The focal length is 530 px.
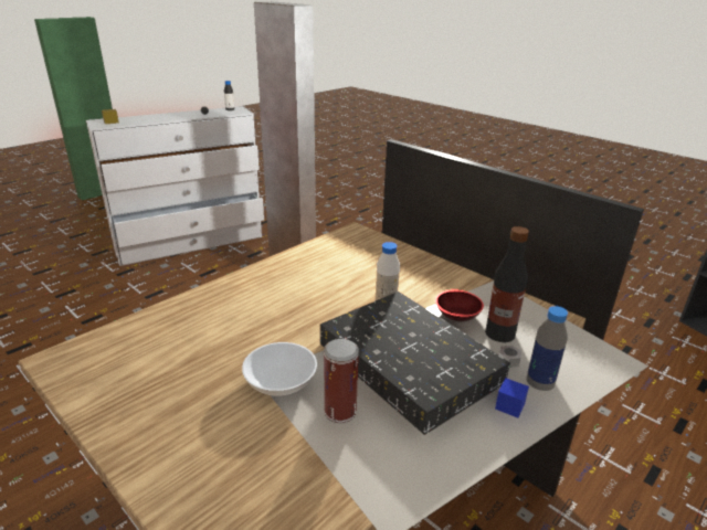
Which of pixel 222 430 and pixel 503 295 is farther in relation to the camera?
pixel 503 295

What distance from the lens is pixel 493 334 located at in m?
1.052

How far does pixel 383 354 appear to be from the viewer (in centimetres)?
93.2

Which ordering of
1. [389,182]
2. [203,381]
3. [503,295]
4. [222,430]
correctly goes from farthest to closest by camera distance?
[389,182] > [503,295] > [203,381] > [222,430]

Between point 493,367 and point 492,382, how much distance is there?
2.6cm

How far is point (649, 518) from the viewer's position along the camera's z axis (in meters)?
1.500

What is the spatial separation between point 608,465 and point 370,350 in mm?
1148

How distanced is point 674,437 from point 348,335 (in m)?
1.399

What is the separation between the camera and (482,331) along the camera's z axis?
1081 mm

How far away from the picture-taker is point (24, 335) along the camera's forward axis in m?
2.170

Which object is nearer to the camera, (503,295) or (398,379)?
(398,379)

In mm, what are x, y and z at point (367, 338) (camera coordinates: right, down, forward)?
(25, 134, 973)

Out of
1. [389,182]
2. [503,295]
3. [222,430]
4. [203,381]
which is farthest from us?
[389,182]

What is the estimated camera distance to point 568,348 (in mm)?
1040

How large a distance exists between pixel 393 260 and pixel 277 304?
271 millimetres

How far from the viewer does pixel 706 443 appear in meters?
1.746

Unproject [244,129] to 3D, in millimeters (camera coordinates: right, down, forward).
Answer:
(-545, -678, 2669)

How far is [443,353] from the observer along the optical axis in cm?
93.9

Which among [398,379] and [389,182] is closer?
[398,379]

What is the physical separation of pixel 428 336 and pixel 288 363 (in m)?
0.260

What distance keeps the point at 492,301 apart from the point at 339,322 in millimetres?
298

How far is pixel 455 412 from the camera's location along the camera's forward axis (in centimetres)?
87.0

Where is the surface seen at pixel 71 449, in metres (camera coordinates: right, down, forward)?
(-0.882, 0.578, 1.665)
